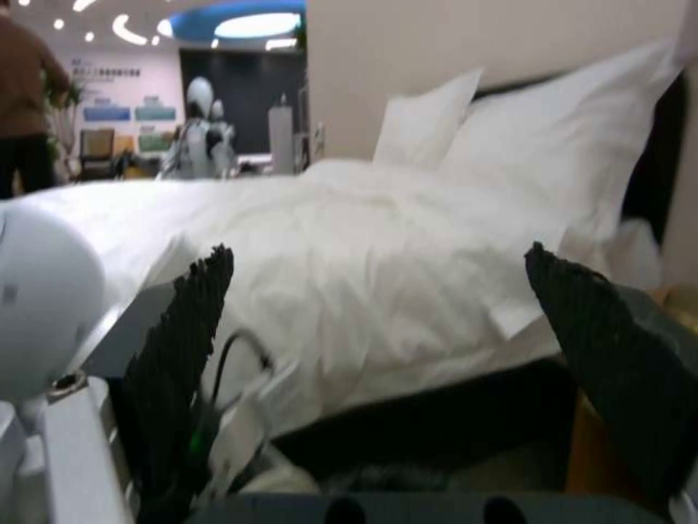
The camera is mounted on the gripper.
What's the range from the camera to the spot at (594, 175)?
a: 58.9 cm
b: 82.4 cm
b

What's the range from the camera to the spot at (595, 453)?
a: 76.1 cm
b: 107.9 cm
a

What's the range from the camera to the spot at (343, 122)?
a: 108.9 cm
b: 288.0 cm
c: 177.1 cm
b

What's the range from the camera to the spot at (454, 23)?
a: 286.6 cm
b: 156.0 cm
b

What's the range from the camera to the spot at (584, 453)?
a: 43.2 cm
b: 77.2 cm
b

